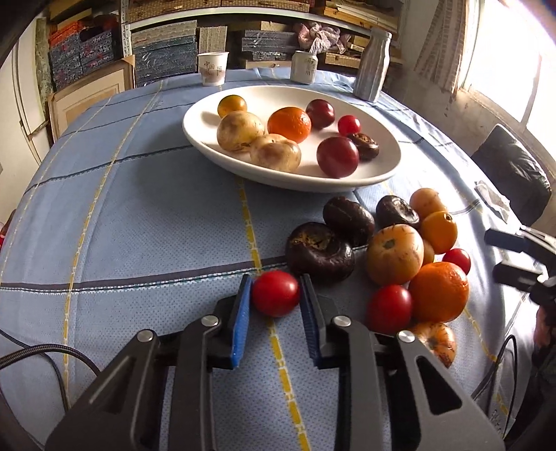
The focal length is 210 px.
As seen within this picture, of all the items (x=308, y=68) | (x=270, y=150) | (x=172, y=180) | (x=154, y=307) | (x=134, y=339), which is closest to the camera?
(x=134, y=339)

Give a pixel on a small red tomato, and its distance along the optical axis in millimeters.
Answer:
(276,295), 107 millimeters

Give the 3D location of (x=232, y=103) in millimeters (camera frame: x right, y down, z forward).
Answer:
(-51, -151, 224)

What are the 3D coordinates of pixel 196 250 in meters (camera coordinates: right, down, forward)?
(-0.056, 0.016, 0.144)

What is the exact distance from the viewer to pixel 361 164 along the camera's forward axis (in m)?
0.21

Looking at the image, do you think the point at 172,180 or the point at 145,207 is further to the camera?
the point at 172,180

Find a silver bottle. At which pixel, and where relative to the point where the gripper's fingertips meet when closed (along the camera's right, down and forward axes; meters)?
(373,62), offset (0.239, -0.439, 0.230)

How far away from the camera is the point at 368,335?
6.8 centimetres

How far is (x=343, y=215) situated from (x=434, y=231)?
0.09m

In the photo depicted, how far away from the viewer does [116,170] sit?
19.2 cm

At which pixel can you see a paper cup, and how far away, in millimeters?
(213, 68), 366 millimeters

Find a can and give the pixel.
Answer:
(304, 66)

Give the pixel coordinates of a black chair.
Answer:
[511,173]

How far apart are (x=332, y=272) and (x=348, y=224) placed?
0.03 meters

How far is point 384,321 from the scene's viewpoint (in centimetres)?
10.1

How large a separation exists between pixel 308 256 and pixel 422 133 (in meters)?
0.45

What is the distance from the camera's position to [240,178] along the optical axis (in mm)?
194

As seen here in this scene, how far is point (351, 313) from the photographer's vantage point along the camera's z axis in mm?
125

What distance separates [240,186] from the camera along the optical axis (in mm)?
188

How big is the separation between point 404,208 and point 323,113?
6.15 inches

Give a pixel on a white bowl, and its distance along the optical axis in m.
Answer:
(263, 95), 0.289 m

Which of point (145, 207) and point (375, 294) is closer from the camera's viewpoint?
point (375, 294)

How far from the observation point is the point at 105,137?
24.3cm
